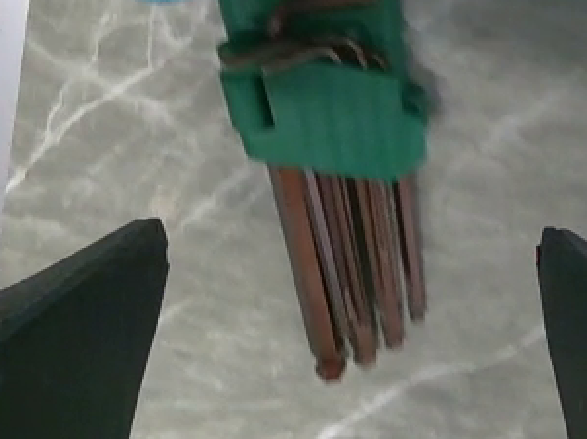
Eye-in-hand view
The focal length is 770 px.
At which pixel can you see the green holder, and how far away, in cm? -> (x=326, y=98), 18.4 centimetres
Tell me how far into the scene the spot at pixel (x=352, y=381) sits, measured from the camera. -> That's 27.9 centimetres.
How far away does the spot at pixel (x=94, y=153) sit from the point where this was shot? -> About 24.0 centimetres.
